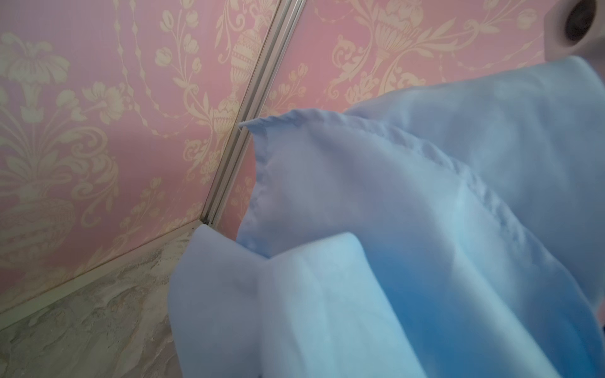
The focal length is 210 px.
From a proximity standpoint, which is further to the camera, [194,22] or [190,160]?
[190,160]

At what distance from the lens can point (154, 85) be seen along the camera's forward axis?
0.294 metres

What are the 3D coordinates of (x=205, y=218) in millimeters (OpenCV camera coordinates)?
(-264, 86, 592)

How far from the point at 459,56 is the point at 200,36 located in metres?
0.415

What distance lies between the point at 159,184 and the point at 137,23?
24.6cm

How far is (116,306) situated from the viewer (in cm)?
33.5

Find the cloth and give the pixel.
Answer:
(392,261)

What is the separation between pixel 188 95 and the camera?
34.9cm

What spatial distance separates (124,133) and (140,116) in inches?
1.20

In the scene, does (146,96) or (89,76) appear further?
(146,96)

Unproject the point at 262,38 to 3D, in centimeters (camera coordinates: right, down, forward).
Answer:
(-7.5, -27.2, 41.9)

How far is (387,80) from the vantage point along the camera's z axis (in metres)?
0.397

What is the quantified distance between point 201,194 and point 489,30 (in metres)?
0.635

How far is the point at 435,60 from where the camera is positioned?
1.201 feet

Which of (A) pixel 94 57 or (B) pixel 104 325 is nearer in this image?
(A) pixel 94 57

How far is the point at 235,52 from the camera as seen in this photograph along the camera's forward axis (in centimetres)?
38.3

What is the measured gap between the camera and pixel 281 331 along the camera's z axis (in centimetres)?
6.3

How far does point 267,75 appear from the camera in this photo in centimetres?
44.5
